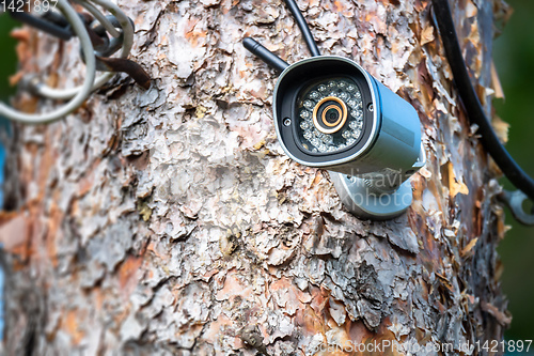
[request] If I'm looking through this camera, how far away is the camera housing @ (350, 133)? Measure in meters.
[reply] 0.537
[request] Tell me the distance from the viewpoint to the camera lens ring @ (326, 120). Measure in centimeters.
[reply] 54.8
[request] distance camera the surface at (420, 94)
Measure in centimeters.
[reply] 63.8
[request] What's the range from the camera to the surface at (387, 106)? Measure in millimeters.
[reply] 521
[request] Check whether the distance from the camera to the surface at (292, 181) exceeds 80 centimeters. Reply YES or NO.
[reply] NO
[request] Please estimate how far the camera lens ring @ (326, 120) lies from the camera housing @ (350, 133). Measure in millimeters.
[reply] 21
